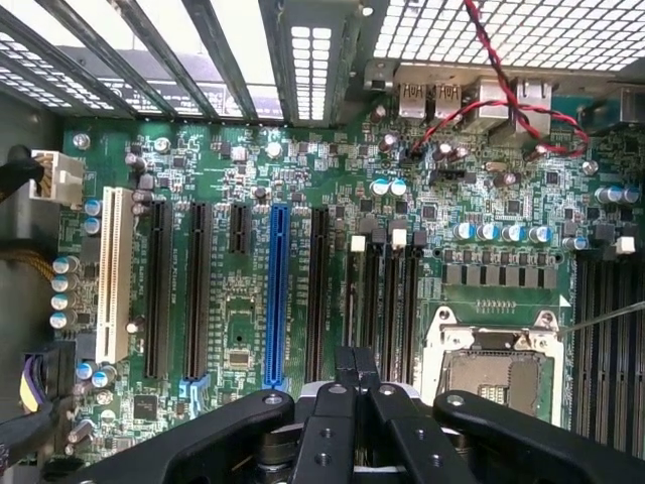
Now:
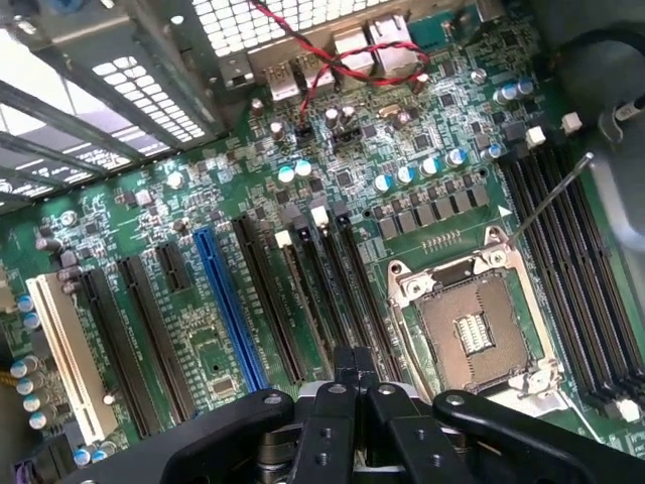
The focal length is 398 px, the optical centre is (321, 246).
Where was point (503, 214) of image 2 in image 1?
[562, 304]
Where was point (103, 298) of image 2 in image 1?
[165, 232]
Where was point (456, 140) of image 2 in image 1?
[545, 218]
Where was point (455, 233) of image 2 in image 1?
[510, 303]
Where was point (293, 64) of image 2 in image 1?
[429, 88]
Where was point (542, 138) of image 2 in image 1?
[631, 249]
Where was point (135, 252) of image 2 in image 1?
[209, 201]
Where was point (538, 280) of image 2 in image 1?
[570, 379]
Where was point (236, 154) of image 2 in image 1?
[339, 149]
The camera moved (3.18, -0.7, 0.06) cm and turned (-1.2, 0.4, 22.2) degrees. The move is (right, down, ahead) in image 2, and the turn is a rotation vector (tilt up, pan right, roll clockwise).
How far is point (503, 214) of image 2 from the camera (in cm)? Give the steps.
Match in image 1: (562, 304)
Lens distortion: small
Without the rotation = (562, 304) rotated by (1.2, -0.4, -22.2) degrees = (561, 201)
Disparity in x = 561 - 503 = 58 px
Pixels from centre = 561 - 321 = 240 px
Depth = (focal length * move right - pixels from centre * move ahead) / disparity = (398 * 3.18 - 240 * 0.06) / 58 = (1265.64 - 14.4) / 58 = 1251.24 / 58 = 21.6 cm
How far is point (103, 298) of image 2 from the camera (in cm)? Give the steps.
Match in image 1: (165, 232)
Lens distortion: small
Without the rotation = (165, 232) rotated by (1.2, -0.4, -22.2) degrees = (167, 284)
Disparity in x = 167 - 103 = 64 px
Pixels from centre = 167 - 321 = -154 px
Depth = (focal length * move right - pixels from centre * move ahead) / disparity = (398 * 3.18 - (-154) * 0.06) / 64 = (1265.64 - (-9.24)) / 64 = 1274.88 / 64 = 19.9 cm
